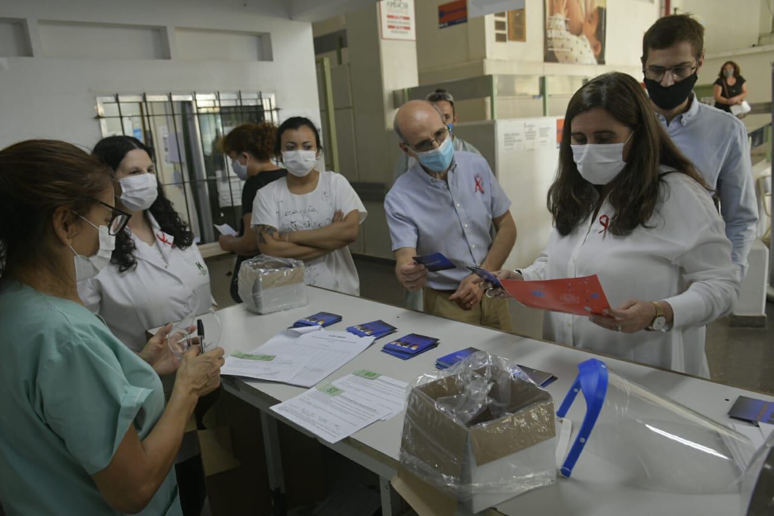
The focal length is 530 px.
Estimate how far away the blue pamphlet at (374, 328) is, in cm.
185.4
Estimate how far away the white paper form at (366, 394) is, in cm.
143.0
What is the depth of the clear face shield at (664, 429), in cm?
99.2
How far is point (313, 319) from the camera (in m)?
1.993
